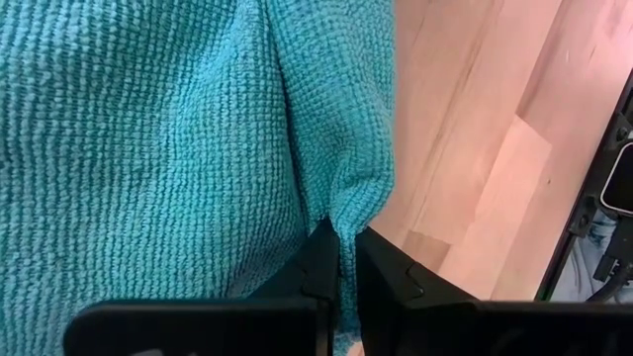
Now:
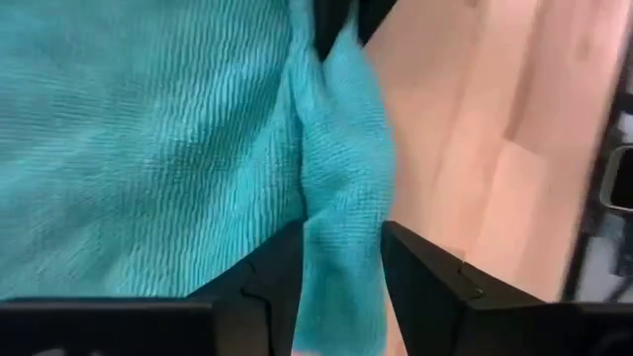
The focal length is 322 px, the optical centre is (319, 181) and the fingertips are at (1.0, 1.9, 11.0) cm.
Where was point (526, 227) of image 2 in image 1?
[518, 222]
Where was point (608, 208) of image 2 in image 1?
[603, 207]
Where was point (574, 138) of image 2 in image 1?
[582, 127]
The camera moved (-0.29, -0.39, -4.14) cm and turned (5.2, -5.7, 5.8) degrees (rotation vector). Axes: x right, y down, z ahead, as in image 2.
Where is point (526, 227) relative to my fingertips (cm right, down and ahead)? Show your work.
Same point in image 1: (518, 222)
Lens distortion: small
Corrected for the turn = (518, 222) rotated by (-5.2, 5.7, -5.8) degrees = (574, 232)
Parallax in x = 574 − 526 = 48 px
Pixels from centre = 574 − 319 = 255 px
Depth = (focal length × move right − pixels from centre × move ahead) ÷ parallax = (322 × (-0.29) − 255 × (-4.14)) ÷ 48 = (-93.38 − (-1055.7)) ÷ 48 = 962.32 ÷ 48 = 20.0 cm
Right of the camera ≈ 13.0 cm
Down from the camera ≈ 3.0 cm
Offset = (right, down, depth) − fingertips = (13.0, 3.0, 20.0) − (1.0, 1.9, 11.0) = (12.0, 1.1, 9.0) cm
Between the fingers? no
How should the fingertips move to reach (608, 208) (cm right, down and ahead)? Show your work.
Same point in image 1: (603, 207)
Lens distortion: small
Corrected for the turn = (603, 207) rotated by (-5.2, 5.7, -5.8) degrees = (671, 207)
Parallax in x = 671 − 608 = 63 px
Pixels from centre = 671 − 319 = 352 px
Depth = (focal length × move right − pixels from centre × move ahead) ÷ parallax = (322 × (-0.29) − 352 × (-4.14)) ÷ 63 = (-93.38 − (-1457.28)) ÷ 63 = 1363.9 ÷ 63 = 21.6 cm
Right of the camera ≈ 19.7 cm
Down from the camera ≈ 1.9 cm
Offset = (right, down, depth) − fingertips = (19.7, 1.9, 21.6) − (1.0, 1.9, 11.0) = (18.7, 0.0, 10.6) cm
Between the fingers? no
